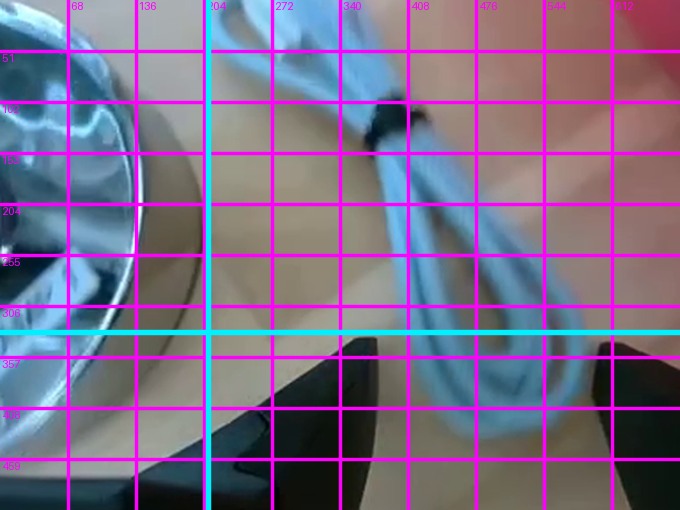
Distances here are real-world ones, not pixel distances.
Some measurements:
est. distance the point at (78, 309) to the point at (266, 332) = 1.3 in
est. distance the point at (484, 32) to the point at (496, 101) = 0.7 in
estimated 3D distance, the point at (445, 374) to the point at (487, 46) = 2.8 in
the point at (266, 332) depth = 4.7 in
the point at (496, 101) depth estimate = 4.7 in
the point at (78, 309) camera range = 4.3 in
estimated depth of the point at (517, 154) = 4.6 in
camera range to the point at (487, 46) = 4.8 in
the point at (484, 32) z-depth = 4.9 in
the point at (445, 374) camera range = 4.2 in
